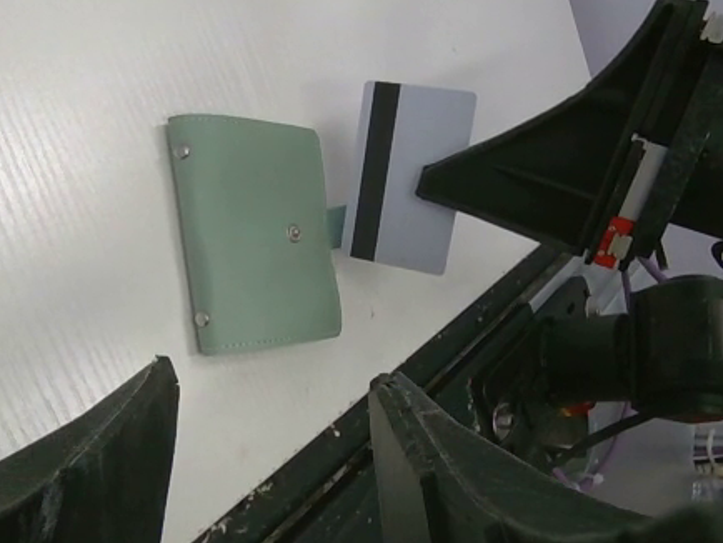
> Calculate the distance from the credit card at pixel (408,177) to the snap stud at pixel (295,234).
0.06 m
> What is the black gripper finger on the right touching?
The card with a black stripe
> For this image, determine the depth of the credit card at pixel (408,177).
0.31 m
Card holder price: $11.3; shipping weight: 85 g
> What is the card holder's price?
$11.3
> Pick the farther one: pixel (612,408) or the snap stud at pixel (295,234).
Pixel (612,408)
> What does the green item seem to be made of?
It seems to be made of leather or imitation leather.
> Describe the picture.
Black robot grippers are over a pale table holding a green snap-fastened holder and a grey card with a black stripe.
